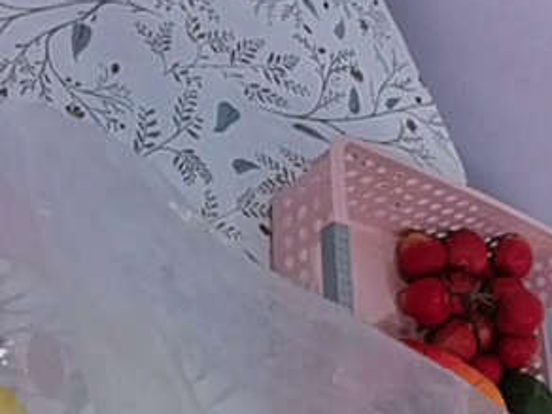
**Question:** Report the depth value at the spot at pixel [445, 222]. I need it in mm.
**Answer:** 506 millimetres

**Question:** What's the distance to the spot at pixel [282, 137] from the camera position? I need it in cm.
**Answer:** 48.9 centimetres

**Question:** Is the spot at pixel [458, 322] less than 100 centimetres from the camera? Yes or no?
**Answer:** yes

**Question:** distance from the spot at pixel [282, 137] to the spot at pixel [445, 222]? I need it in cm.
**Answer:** 14.6 centimetres

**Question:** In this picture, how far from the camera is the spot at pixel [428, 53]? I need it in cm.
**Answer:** 70.5 centimetres

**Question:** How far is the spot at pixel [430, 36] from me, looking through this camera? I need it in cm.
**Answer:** 69.9 centimetres

